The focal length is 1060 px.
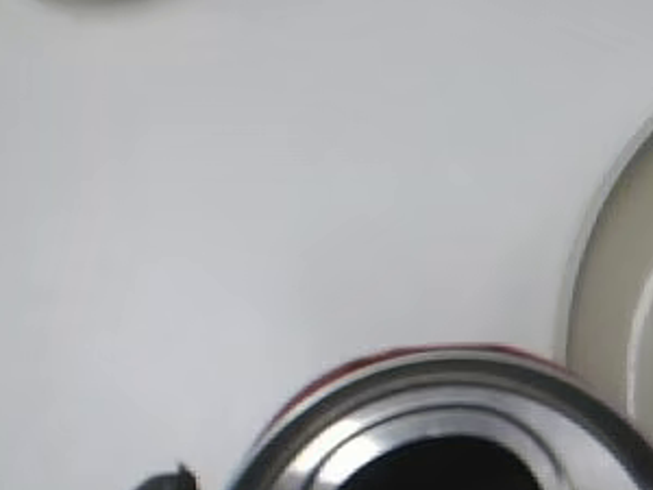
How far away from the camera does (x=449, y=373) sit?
0.116m

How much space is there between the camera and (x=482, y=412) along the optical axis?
11.3cm

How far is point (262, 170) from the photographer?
318 mm

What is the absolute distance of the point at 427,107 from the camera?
321mm

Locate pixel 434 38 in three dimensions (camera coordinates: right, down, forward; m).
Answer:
(0.033, -0.063, 0.326)

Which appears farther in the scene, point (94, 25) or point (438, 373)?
point (94, 25)

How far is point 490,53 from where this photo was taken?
32.5 centimetres

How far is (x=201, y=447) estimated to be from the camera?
0.301 meters

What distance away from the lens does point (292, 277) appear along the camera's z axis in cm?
31.1

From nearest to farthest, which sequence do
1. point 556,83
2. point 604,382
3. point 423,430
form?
point 423,430
point 604,382
point 556,83

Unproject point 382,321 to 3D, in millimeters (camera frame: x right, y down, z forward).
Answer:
(16, 22, 307)

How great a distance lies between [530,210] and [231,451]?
0.111 m

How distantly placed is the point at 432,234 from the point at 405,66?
0.172 feet

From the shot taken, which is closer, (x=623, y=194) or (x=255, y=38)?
(x=623, y=194)

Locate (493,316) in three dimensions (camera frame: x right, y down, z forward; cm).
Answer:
(4.8, 2.1, 30.7)

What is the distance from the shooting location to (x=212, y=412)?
0.303 metres

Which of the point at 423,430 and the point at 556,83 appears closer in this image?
the point at 423,430

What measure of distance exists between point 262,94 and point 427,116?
50 mm

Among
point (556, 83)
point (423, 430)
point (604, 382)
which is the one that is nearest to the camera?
point (423, 430)

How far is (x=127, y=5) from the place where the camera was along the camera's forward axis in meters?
0.330

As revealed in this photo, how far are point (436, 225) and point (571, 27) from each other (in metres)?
0.076

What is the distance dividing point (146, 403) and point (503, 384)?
204 mm

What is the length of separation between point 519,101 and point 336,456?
22.5 centimetres
